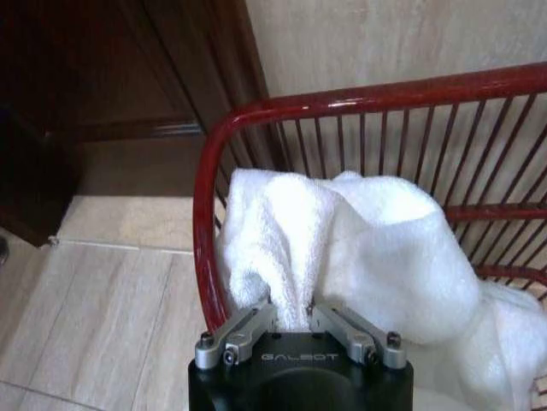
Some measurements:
Q: How far does the spot at (111, 236) lie from the point of view of this shot?
A) 34.9 inches
B) 14.8 inches
C) 9.6 inches
D) 22.7 inches
A: A
Q: Is it the spot at (244, 87) or the spot at (261, 292) that's closer to the camera?
A) the spot at (244, 87)
B) the spot at (261, 292)
A: B
Q: How much distance lies between the spot at (163, 378) and the spot at (261, 292), point to point?
A) 14.0 inches
B) 77.9 inches
C) 43.9 inches
D) 24.8 inches
A: D
Q: The spot at (532, 153) nearer to the lens than the spot at (163, 378)?
A) No
B) Yes
A: B
